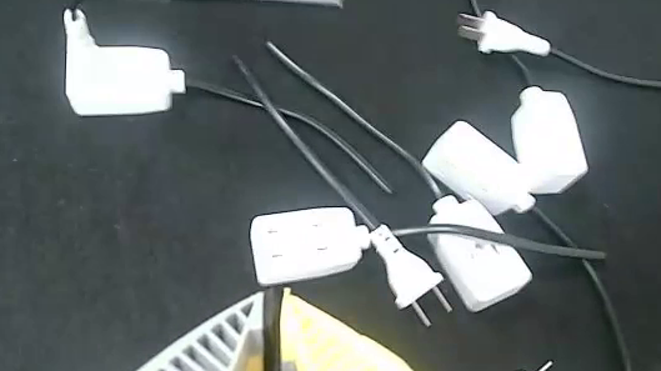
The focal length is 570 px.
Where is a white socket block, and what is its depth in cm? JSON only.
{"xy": [465, 160], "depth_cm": 28.4}
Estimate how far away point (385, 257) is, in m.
0.277
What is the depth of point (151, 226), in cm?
28.2
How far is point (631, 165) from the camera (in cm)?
31.9
